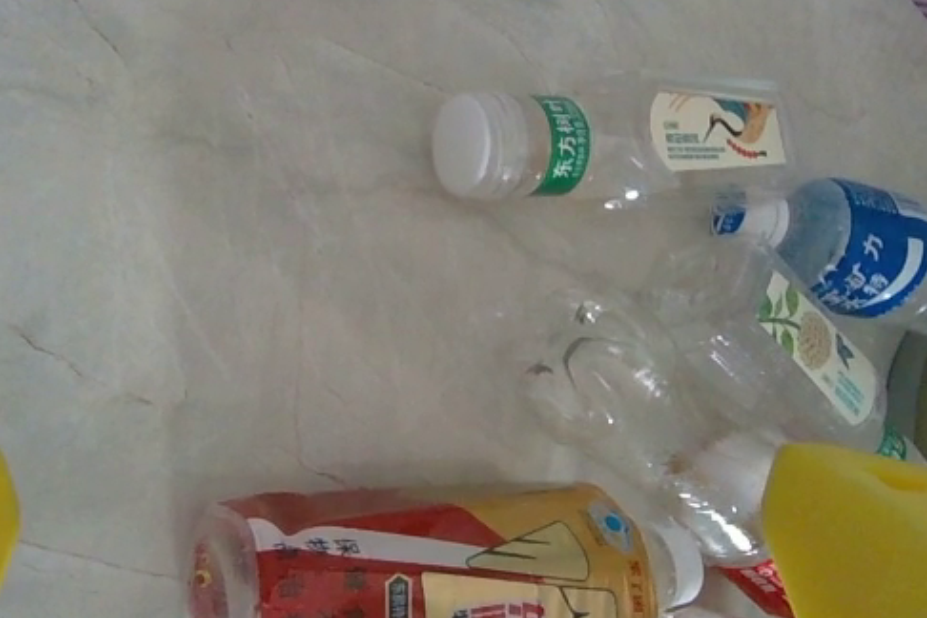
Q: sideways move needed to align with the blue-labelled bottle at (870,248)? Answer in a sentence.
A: Lining my fingers up with the blue-labelled bottle at (870,248) takes a sideways move of 22.6 centimetres right.
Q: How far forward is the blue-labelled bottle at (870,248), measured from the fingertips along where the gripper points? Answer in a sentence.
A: Projected onto the approach axis, the distance from the fingertips to the blue-labelled bottle at (870,248) comes to 23.1 centimetres.
